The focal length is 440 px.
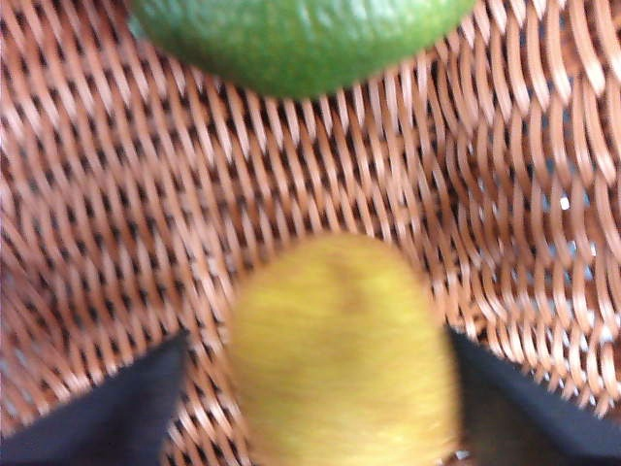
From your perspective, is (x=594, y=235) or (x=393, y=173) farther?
(x=393, y=173)

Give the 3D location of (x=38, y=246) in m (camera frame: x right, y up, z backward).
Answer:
(-0.083, -0.004, -0.131)

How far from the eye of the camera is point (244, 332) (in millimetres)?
103

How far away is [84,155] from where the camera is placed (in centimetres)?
13.2

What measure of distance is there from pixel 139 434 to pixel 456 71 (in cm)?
12.2

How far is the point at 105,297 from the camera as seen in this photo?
0.137 metres

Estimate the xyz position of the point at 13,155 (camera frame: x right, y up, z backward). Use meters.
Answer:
(-0.088, 0.022, -0.127)

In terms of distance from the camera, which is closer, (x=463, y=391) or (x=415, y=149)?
(x=463, y=391)

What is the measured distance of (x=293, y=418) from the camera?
0.323ft

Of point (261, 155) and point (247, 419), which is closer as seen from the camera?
point (247, 419)

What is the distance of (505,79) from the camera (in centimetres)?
11.4

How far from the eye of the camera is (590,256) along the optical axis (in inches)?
4.27

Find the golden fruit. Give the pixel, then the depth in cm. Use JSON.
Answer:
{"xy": [340, 354], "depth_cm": 9.6}

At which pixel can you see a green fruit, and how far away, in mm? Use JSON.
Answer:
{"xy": [302, 40], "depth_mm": 91}

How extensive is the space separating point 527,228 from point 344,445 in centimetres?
7.4

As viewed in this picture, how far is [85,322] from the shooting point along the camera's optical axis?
0.451ft

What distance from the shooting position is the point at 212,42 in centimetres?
9.4

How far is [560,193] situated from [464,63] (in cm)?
4.4
